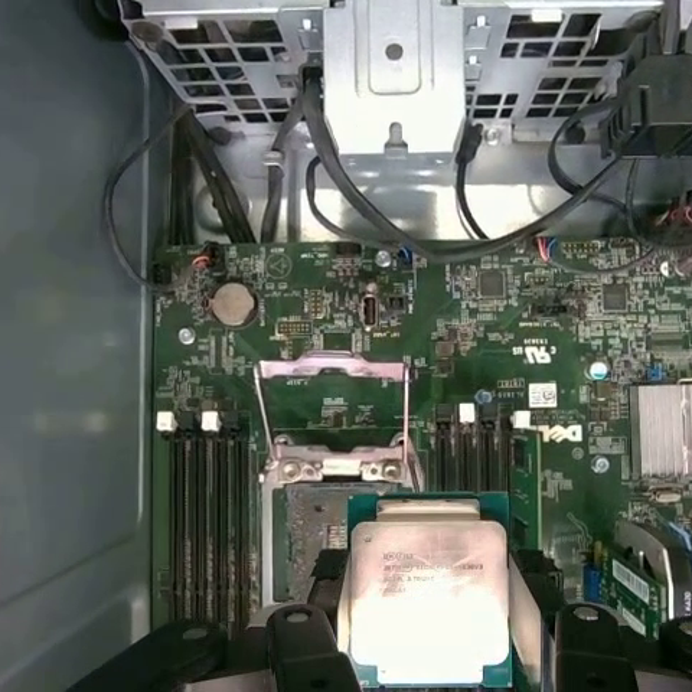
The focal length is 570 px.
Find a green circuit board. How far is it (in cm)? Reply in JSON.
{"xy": [509, 332], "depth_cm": 27.1}
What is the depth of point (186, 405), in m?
0.271
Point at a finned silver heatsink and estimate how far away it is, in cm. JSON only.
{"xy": [682, 421], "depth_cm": 25.6}
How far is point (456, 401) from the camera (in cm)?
26.7
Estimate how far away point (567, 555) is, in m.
0.265
